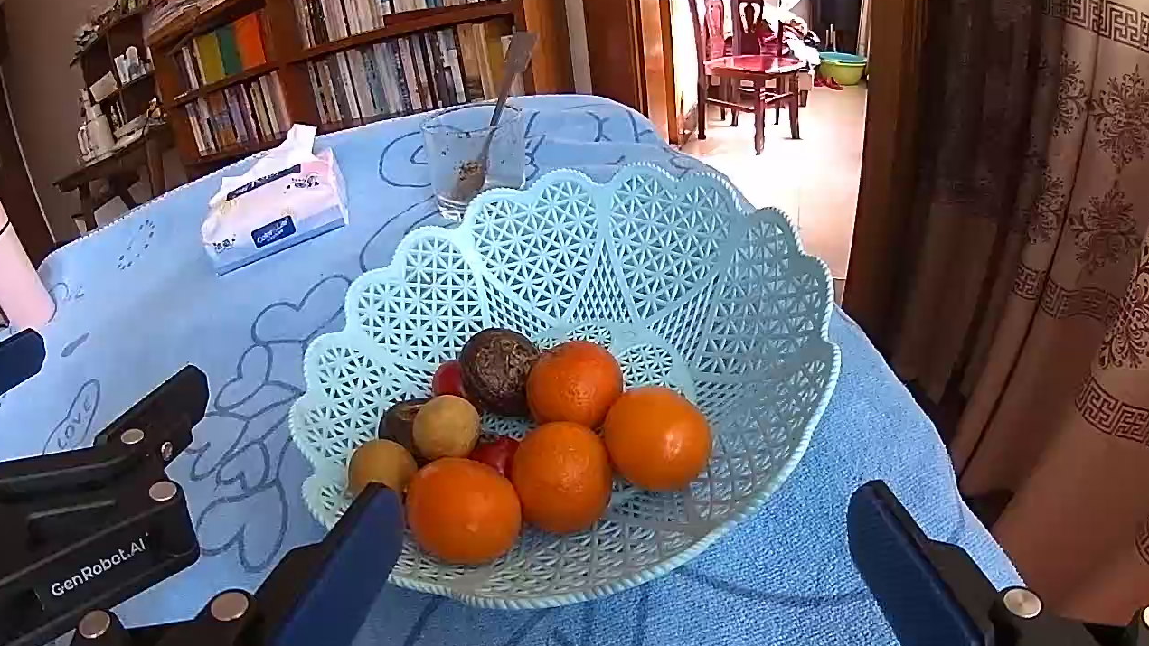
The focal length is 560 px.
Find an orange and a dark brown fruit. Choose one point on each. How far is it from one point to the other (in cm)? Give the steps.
Orange: at (559, 468), depth ≈ 17.7 cm
Dark brown fruit: at (498, 358), depth ≈ 22.2 cm
Difference across the image ≈ 4.5 cm
Depth difference = 22.2 - 17.7 = 4.5 cm
Straight-line distance = sqrt(difference across the image^2 + depth difference^2) = sqrt(4.5^2 + 4.5^2) = 6.4 cm
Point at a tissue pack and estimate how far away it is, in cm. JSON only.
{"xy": [287, 199], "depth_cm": 37.6}
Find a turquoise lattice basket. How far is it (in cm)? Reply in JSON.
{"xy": [704, 293], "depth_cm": 25.1}
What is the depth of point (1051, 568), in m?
0.557
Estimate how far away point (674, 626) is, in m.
0.159
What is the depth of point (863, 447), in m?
0.184
